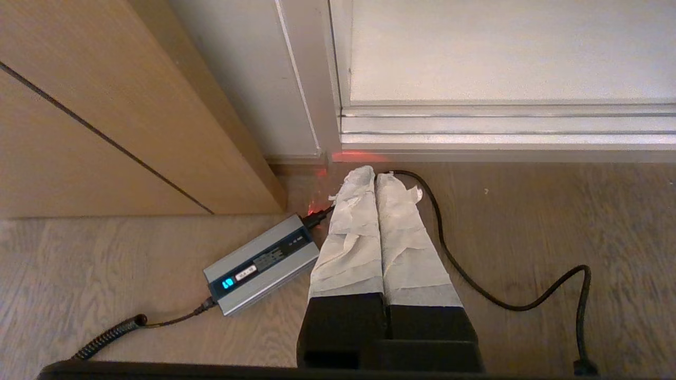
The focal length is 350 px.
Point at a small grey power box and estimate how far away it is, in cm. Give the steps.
Position in the image: (266, 263)
Endpoints: (212, 296), (310, 236)
Size in the image = √((310 − 212)² + (296 − 236)²) = 115 px
Real size ≈ 22.0 cm
Distance = focal length × real size / size in the image = 350 × 22.0 / 115 = 67.0 cm
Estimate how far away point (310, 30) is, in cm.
43.5
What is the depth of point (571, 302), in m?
0.661
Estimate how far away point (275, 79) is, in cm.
51.4
